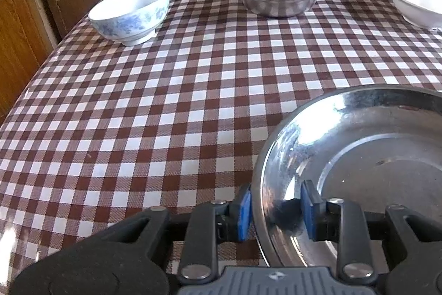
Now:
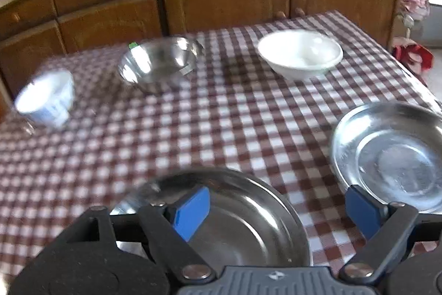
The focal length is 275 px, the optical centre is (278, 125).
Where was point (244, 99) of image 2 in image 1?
[381, 35]
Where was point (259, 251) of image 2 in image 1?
out of view
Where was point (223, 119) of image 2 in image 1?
[368, 49]
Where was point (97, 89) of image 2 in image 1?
[193, 10]
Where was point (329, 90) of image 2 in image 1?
out of view
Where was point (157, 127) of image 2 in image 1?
[292, 49]
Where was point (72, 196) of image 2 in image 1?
[180, 120]
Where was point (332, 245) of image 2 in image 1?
out of view
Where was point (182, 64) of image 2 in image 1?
out of view
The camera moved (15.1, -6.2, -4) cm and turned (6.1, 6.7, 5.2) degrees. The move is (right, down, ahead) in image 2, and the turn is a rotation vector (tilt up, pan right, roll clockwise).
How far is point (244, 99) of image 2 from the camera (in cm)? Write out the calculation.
Same point in image 1: (381, 35)
Lens distortion: too large to triangulate
Estimated depth ~ 43.9 cm
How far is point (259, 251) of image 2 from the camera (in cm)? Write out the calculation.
Same point in image 1: out of view, so can't triangulate
Estimated depth ~ 24.7 cm
